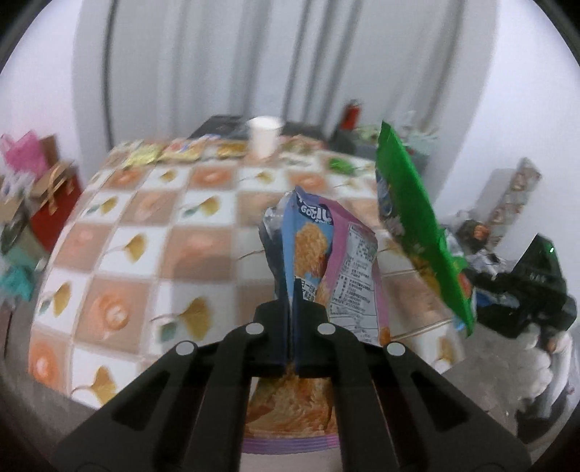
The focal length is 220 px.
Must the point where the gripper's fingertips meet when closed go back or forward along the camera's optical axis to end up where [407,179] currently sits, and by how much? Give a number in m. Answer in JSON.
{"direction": "forward", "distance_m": 0.077}

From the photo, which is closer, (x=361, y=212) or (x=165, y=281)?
(x=165, y=281)

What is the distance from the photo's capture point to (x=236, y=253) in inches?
10.92

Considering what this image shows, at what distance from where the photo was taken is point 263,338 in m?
0.076

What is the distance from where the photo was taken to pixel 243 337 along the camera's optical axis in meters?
0.074

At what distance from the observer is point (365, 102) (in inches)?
44.37

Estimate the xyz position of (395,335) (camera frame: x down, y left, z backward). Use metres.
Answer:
(0.123, -0.123, -0.223)

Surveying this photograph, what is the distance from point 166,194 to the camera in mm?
340

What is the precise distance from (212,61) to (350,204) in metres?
0.962

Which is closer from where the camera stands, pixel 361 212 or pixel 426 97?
pixel 361 212

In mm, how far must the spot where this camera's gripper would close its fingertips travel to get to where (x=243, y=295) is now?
121

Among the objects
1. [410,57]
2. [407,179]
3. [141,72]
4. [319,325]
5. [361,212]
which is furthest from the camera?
[410,57]

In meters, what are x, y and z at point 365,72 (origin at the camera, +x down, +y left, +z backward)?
(-0.907, -0.425, -0.985)

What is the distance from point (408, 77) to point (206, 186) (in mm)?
1421

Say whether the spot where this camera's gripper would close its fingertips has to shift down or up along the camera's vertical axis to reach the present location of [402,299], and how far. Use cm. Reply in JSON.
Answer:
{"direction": "down", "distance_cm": 5.7}

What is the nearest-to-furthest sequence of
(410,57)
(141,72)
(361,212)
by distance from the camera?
(361,212) < (141,72) < (410,57)

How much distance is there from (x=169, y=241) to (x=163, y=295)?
8.5cm

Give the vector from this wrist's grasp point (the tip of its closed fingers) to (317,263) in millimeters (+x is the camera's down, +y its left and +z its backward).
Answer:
(-14, -17, -11)

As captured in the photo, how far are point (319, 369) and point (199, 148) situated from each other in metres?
0.509

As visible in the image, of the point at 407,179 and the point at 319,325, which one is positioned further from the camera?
the point at 407,179

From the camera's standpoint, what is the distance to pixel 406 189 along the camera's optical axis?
0.213 meters

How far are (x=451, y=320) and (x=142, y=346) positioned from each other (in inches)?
15.40

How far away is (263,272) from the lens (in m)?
0.263

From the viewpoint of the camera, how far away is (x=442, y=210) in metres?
1.315

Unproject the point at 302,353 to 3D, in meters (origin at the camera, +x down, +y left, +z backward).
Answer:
(0.043, -0.004, -0.071)

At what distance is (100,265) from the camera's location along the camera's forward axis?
0.209 meters

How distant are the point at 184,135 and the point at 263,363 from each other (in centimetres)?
121.6
